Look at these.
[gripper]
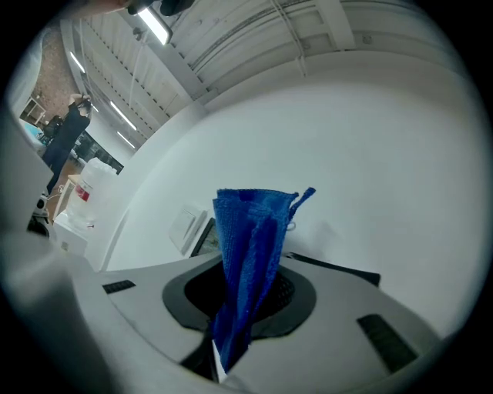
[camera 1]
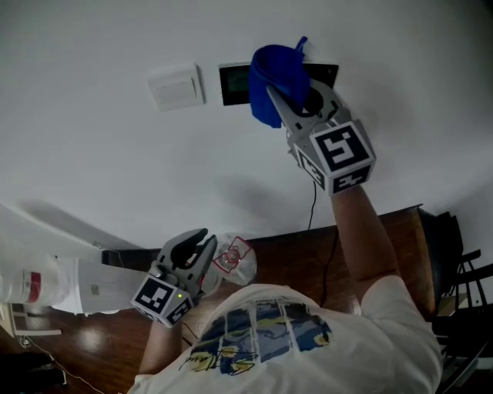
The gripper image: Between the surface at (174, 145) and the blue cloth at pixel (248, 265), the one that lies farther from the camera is the surface at (174, 145).
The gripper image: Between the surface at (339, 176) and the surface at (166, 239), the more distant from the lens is the surface at (166, 239).
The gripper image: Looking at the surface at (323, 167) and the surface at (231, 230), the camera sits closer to the surface at (231, 230).
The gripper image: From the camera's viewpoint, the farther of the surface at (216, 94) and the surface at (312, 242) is the surface at (216, 94).
